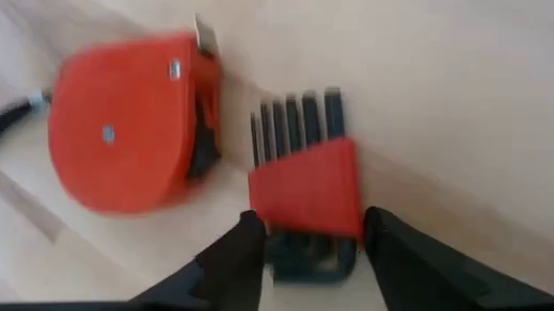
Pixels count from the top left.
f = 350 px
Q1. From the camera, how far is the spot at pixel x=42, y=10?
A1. 12.5 cm

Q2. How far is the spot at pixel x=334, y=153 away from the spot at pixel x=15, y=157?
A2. 12.2 cm

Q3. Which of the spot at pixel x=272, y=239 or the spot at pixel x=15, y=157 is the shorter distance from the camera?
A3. The spot at pixel x=272, y=239

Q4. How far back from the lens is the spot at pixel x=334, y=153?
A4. 8.5 cm

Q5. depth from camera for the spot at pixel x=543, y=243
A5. 7.8 cm

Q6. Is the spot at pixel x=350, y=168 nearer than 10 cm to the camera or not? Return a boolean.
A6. True

